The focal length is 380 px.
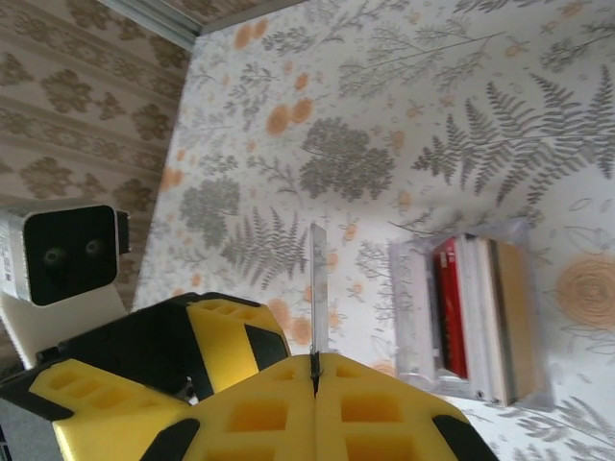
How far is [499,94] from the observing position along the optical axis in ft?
0.95

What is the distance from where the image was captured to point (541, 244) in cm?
25.7

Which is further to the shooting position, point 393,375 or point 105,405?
point 393,375

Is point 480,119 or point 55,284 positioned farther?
point 480,119

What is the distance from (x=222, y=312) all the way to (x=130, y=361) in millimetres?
50

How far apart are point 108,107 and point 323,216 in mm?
477

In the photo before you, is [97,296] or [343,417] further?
[97,296]

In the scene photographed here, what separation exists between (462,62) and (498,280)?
0.20 m

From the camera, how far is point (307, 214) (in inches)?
16.14

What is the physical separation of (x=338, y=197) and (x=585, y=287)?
0.720 feet

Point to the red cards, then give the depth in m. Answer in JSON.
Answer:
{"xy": [447, 307], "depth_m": 0.237}

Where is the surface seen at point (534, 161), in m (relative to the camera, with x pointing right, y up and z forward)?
(0.161, 0.049, 0.267)

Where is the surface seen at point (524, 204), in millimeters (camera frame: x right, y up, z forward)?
(154, 19, 268)

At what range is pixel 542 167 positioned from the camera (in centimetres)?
26.3

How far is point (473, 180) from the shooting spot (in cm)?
29.5

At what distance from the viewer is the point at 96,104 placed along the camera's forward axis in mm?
624

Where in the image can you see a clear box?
(408,307)

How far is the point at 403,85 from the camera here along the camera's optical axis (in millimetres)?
351

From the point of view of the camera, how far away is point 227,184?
0.52 metres
